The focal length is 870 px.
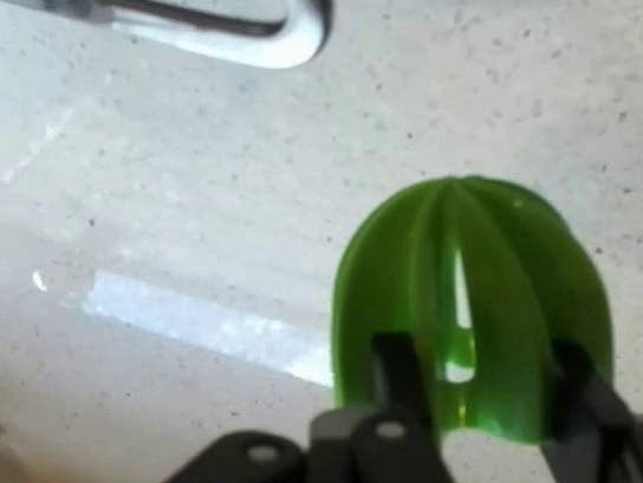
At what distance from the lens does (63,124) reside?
35.2 cm

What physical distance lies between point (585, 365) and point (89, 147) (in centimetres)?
25.4

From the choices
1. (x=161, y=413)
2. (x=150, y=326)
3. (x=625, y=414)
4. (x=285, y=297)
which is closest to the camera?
(x=625, y=414)

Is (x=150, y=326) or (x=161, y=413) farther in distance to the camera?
(x=161, y=413)

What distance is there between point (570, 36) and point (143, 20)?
135 millimetres

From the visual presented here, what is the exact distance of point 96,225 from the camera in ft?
1.27

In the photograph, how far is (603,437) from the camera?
132 millimetres

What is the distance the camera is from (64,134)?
0.35 metres

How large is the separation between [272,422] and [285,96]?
0.20 m

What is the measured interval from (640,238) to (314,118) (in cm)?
11.3

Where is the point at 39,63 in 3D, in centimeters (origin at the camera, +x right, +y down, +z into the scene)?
(-10.7, -6.7, 33.3)

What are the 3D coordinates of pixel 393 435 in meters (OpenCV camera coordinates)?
(0.010, 0.028, 0.123)

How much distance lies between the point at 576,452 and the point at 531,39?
0.14 meters

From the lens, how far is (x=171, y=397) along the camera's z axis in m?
0.46

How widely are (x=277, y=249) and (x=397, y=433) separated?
0.750 ft

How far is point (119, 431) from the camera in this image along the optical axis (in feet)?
1.69

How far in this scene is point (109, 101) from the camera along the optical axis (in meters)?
0.33

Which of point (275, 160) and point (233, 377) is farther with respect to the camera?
point (233, 377)

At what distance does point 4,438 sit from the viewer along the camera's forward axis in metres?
0.59

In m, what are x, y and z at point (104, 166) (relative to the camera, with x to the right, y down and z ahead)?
(-0.089, -0.031, 0.359)

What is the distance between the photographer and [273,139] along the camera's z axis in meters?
0.31

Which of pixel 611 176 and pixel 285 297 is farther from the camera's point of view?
pixel 285 297

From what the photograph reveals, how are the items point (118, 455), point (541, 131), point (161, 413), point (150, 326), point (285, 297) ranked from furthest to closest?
point (118, 455) → point (161, 413) → point (150, 326) → point (285, 297) → point (541, 131)
